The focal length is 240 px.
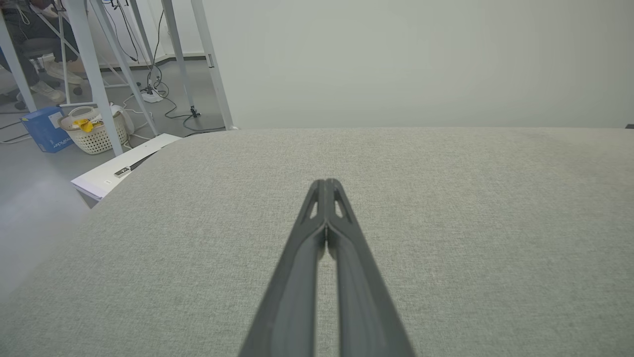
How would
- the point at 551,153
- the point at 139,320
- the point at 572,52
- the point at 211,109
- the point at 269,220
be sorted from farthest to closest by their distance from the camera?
the point at 211,109 > the point at 572,52 > the point at 551,153 > the point at 269,220 > the point at 139,320

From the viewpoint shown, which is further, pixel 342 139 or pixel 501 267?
pixel 342 139

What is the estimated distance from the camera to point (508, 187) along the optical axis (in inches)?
11.06

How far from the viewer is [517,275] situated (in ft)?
0.65

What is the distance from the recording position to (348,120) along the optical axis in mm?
610

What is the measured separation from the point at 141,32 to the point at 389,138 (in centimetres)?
234.3

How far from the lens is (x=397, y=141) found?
1.244 ft

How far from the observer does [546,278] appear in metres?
0.19

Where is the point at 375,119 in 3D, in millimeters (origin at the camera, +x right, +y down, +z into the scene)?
(146, -128, 604)

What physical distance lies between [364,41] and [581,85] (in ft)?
1.79

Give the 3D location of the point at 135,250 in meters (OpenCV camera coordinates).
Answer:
(-0.183, 0.081, 0.239)

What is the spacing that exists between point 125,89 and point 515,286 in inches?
101.39

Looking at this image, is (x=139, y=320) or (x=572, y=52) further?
(x=572, y=52)

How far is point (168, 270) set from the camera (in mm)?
219

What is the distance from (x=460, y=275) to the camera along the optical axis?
199 millimetres

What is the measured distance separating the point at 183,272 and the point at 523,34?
72.4 cm

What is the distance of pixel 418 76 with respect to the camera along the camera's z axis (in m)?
0.54

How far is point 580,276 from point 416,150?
0.708ft

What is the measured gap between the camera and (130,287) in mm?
207

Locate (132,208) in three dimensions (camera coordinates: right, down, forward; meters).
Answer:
(-0.226, 0.047, 0.292)

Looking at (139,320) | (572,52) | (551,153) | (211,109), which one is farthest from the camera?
(211,109)

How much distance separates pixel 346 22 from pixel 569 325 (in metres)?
0.53

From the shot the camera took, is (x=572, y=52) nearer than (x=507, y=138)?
No
